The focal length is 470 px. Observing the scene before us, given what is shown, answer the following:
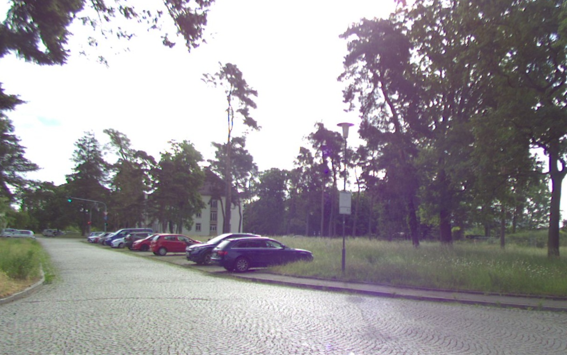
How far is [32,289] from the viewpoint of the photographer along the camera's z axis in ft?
43.0

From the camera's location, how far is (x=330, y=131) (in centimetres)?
8003

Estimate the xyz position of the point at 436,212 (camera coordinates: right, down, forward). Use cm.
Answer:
(1331, 290, 3981)

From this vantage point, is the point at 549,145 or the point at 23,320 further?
the point at 549,145

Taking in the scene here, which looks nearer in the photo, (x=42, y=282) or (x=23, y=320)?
(x=23, y=320)

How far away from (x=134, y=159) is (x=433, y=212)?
51711mm

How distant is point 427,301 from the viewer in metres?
11.9

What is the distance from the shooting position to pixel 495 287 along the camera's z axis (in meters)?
12.6

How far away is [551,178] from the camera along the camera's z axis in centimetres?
2599

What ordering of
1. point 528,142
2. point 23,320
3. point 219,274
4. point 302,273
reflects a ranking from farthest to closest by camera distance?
point 528,142 > point 219,274 > point 302,273 > point 23,320

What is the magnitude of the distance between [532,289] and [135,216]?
68.1 meters

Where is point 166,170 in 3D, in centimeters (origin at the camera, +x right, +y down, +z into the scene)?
(-1834, -96, 7678)

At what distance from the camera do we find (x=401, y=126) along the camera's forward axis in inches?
1489

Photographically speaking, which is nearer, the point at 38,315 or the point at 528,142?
the point at 38,315

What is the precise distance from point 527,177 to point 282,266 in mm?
18057

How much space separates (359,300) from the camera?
11.7m

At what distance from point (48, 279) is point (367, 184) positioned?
216 ft

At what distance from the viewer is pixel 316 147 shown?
7720cm

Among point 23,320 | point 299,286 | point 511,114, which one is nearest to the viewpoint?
point 23,320

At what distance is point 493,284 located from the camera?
12742mm

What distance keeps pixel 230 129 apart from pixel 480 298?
49.1 m

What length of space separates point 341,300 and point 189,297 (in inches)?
143

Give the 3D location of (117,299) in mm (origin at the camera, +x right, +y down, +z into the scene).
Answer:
(-3870, 2782, 11187)
